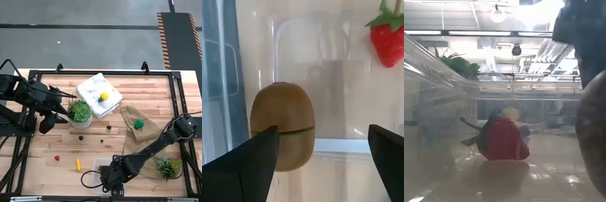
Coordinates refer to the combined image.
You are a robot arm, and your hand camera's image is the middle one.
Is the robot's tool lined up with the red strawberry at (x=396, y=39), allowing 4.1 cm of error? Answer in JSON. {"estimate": false}
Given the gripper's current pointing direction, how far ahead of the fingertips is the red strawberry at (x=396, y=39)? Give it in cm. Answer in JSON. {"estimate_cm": 2.6}
